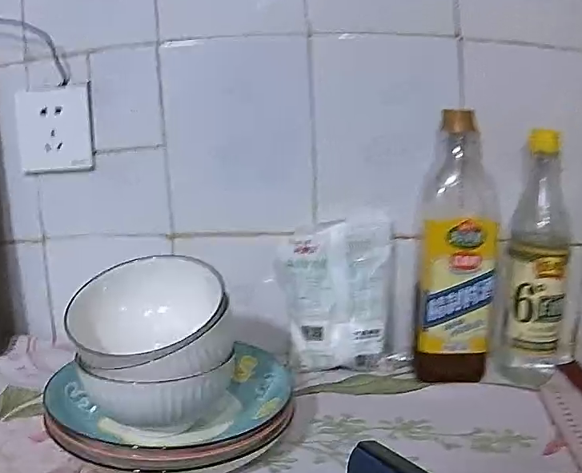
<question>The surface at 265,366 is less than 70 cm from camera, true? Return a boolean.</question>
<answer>True</answer>
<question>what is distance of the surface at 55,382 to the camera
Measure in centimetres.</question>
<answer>In this image, the depth of the surface at 55,382 is roughly 46 cm.</answer>
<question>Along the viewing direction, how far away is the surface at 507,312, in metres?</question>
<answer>The depth of the surface at 507,312 is 0.57 m.</answer>
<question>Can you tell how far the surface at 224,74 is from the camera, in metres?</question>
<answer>Seen from the camera, the surface at 224,74 lies at a depth of 0.59 m.</answer>
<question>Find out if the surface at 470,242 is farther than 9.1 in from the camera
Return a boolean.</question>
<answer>True</answer>
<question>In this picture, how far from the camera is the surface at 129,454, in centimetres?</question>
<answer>The estimated depth of the surface at 129,454 from the camera is 36 cm.</answer>
